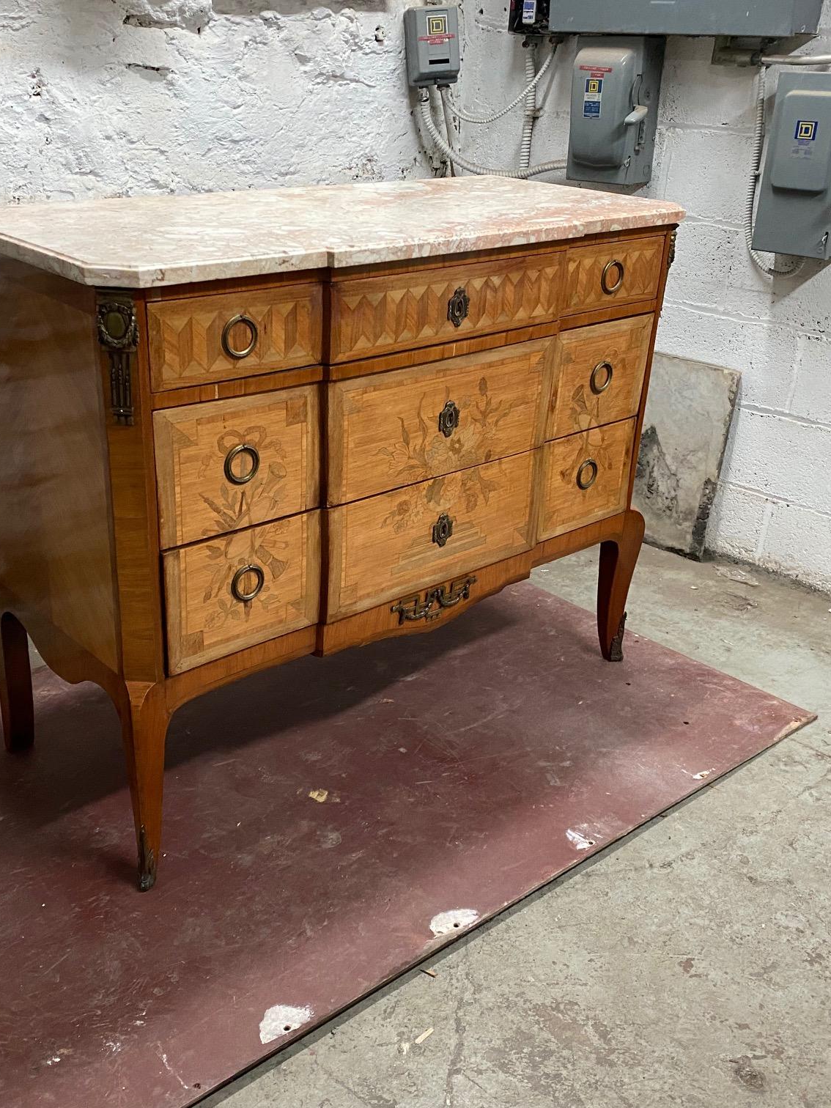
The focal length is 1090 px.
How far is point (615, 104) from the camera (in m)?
2.92
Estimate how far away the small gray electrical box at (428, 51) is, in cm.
308.0
